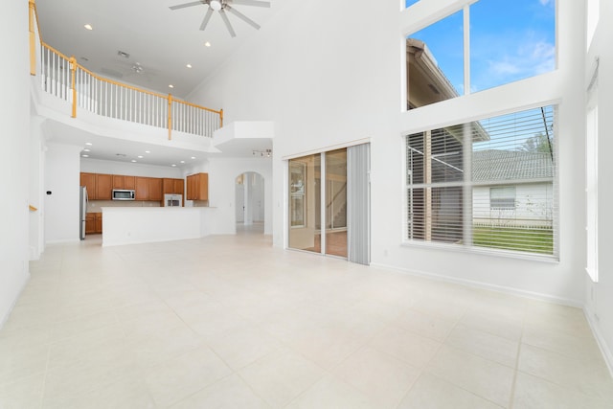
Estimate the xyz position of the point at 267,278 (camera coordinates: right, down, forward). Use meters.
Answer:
(-0.57, 1.08, 3.77)

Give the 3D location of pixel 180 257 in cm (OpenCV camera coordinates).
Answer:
(-257, 107, 525)

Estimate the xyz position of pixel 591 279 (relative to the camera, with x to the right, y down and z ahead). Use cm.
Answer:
(262, 69, 237)

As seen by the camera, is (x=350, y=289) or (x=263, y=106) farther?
(x=263, y=106)

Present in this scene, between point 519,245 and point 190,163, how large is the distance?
10557 millimetres

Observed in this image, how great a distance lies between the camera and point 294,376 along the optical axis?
1.59 metres

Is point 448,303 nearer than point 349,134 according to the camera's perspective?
Yes

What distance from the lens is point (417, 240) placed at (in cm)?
399

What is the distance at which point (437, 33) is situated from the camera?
3.94 metres

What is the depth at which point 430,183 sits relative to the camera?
12.6ft

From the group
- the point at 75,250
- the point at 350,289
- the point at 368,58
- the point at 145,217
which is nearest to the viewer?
the point at 350,289

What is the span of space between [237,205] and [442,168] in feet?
39.8

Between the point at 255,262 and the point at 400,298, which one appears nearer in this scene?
the point at 400,298

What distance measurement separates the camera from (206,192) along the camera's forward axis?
9.40 meters

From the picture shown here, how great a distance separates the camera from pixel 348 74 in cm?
481

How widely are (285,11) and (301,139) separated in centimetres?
343

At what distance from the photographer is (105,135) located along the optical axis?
21.6 ft

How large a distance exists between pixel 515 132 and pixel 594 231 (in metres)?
1.32

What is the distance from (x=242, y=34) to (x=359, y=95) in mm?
5013

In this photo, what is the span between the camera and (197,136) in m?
8.12

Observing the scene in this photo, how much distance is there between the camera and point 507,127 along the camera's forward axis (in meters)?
3.20

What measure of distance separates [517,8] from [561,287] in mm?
3373

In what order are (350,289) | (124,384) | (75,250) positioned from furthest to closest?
(75,250) > (350,289) > (124,384)
